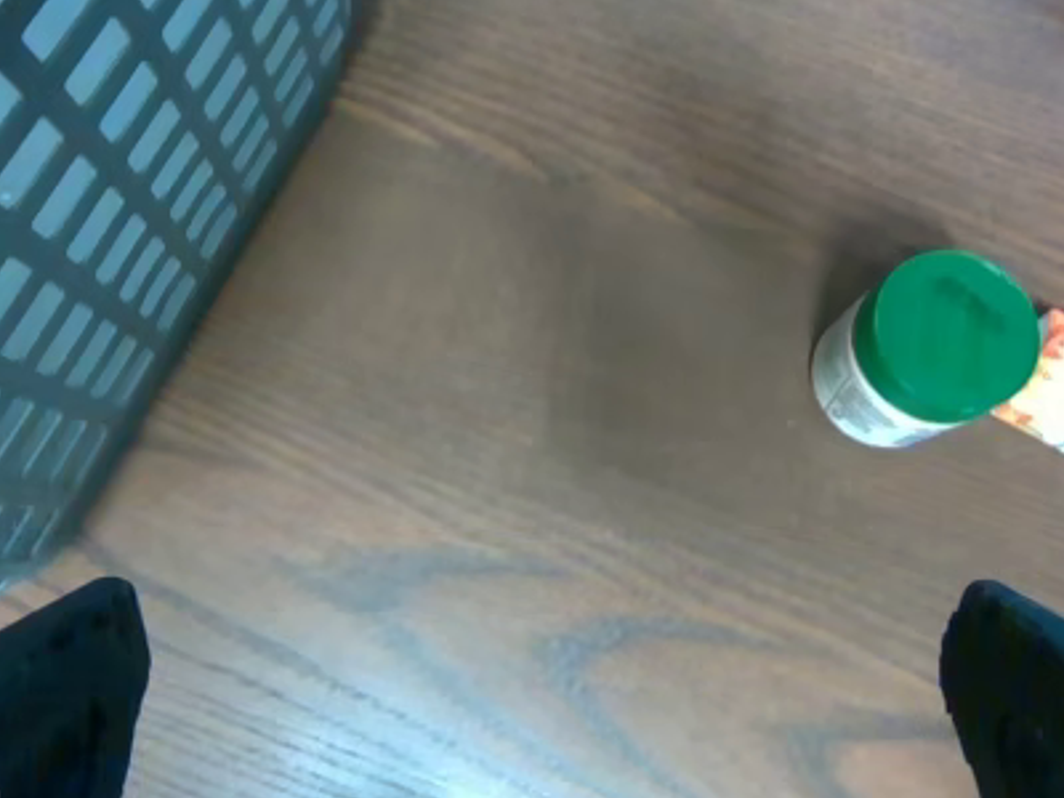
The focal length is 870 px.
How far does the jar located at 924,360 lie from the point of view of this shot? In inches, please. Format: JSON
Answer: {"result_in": 13.0}
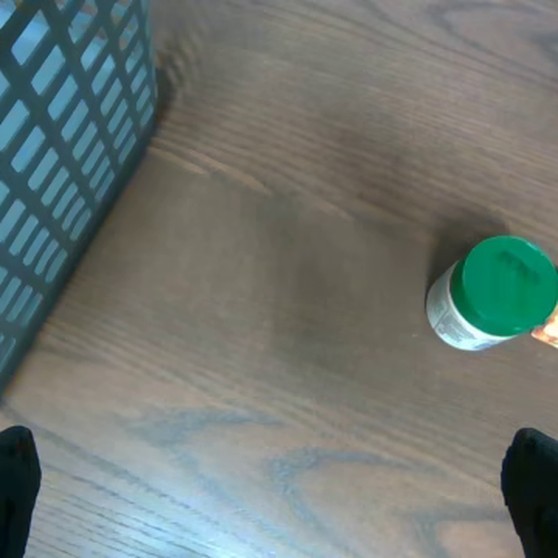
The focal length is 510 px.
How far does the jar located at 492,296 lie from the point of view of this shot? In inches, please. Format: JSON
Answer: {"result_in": 13.0}
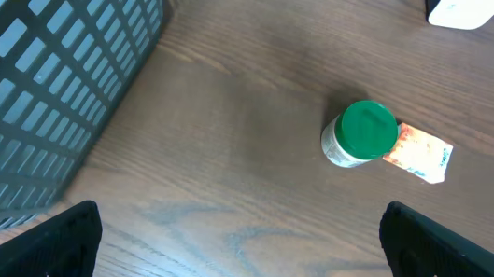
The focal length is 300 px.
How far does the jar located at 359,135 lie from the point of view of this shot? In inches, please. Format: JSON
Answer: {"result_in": 13.4}
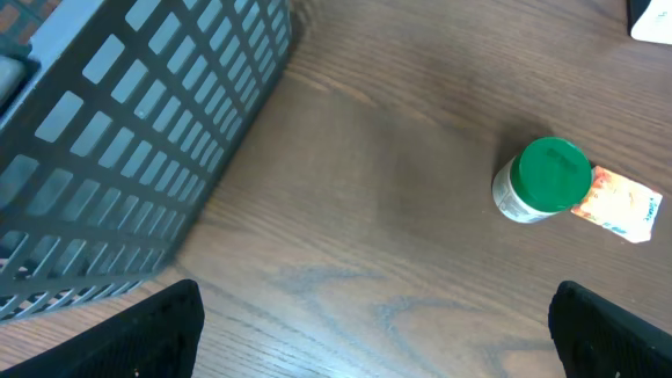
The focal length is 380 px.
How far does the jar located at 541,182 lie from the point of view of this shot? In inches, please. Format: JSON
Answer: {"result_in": 13.0}
